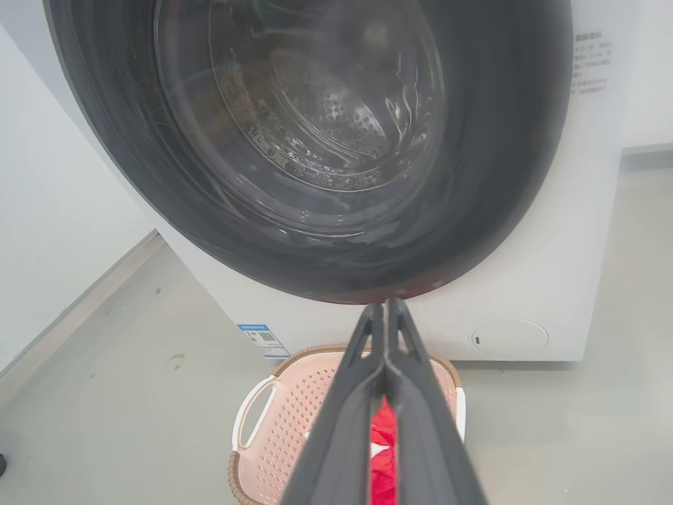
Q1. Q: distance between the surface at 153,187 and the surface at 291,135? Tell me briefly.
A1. Between the surface at 153,187 and the surface at 291,135, the distance is 166 mm.

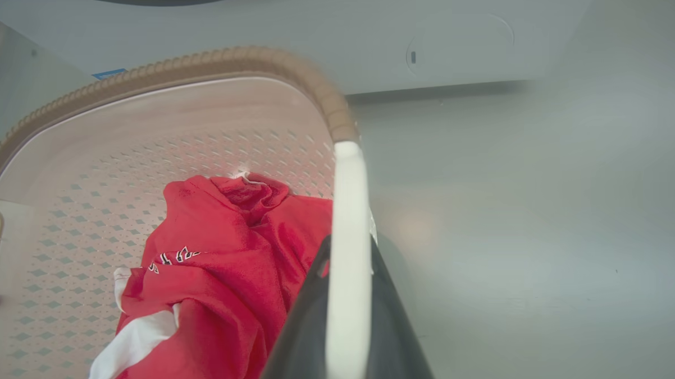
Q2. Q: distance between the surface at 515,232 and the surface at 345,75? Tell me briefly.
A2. Between the surface at 515,232 and the surface at 345,75, the distance is 197 mm.

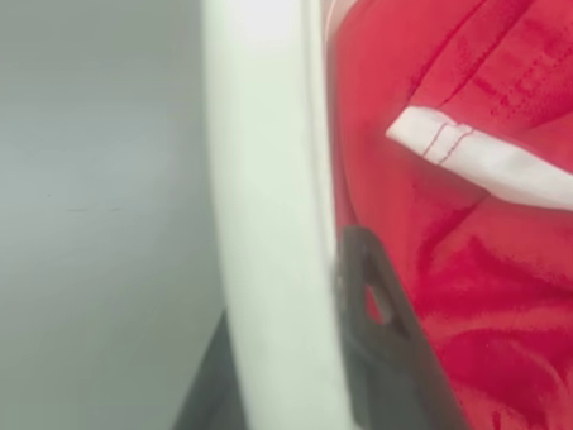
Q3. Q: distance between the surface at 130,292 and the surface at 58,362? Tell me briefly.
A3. Between the surface at 130,292 and the surface at 58,362, the distance is 60 mm.

